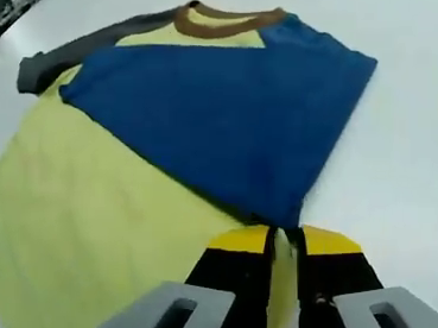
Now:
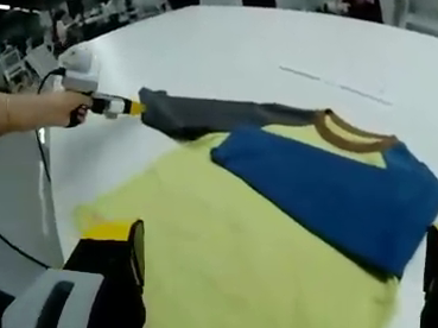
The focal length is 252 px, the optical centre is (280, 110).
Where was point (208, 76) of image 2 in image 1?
[84, 18]
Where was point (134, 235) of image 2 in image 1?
on the gripper
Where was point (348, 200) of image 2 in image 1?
[216, 103]
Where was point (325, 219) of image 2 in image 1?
[179, 142]
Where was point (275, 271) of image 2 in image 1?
[116, 245]
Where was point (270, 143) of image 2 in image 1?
[118, 59]
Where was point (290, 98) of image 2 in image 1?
[162, 5]
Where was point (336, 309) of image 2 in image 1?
hidden
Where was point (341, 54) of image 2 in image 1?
out of view
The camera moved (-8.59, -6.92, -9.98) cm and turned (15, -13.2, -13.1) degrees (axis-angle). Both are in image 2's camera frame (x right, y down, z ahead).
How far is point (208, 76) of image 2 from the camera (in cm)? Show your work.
Same point in image 1: (84, 18)
Lens distortion: too large to triangulate
Depth by eye ≈ 60.5 cm
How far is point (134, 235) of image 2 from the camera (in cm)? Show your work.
Same point in image 1: it moves with the camera, so can't triangulate
Depth by eye ≈ 8.0 cm
